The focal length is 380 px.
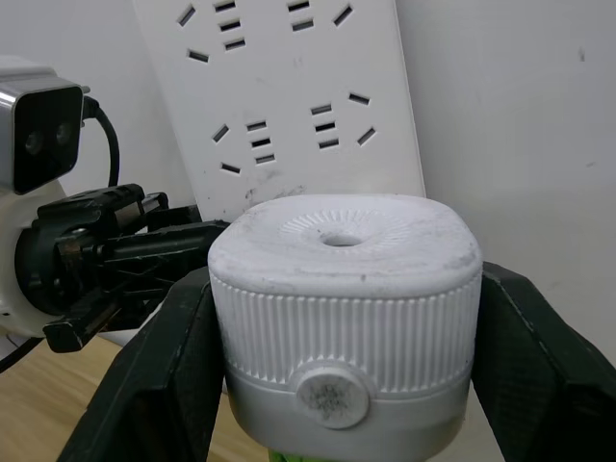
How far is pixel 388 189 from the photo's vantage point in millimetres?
124

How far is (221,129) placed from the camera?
4.86 inches

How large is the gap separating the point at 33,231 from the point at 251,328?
120mm

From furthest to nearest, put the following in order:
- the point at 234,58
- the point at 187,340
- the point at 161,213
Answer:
the point at 161,213 → the point at 234,58 → the point at 187,340

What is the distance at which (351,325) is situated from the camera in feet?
0.208

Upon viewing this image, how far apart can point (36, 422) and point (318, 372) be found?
48.6 centimetres

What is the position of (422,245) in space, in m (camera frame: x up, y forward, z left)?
(-0.003, 0.073, -0.022)

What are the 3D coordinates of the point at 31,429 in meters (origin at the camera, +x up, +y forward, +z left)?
(-0.210, 0.395, 0.297)

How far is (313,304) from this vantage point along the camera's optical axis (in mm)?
63

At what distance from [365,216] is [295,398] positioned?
50 millimetres

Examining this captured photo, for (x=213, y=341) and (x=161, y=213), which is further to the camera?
(x=161, y=213)

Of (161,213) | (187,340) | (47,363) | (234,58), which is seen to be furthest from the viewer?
(47,363)

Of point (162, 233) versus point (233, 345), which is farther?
point (162, 233)

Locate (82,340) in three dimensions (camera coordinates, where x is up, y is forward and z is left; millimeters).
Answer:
(-36, 125, 77)

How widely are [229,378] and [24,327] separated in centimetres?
12.7

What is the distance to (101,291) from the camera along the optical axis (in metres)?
0.138

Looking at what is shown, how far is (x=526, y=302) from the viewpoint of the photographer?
0.069 m

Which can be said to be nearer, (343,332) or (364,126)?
(343,332)

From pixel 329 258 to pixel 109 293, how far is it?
0.105m

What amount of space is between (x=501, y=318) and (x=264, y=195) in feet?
0.272

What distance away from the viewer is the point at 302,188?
0.411 feet

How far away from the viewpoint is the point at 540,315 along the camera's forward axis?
66 millimetres

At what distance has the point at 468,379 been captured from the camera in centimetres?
7.4
